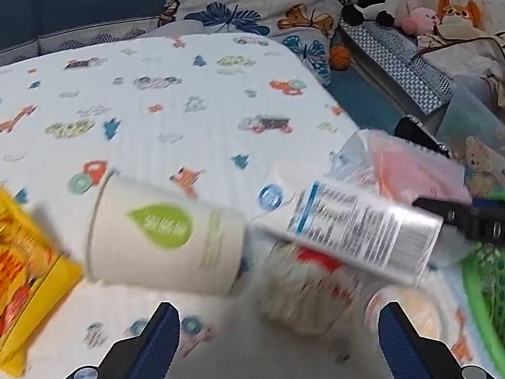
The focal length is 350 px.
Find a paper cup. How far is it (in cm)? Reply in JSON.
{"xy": [151, 238], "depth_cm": 16.5}
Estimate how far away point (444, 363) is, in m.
0.08
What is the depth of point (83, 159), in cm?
26.1
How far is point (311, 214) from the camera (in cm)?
20.1
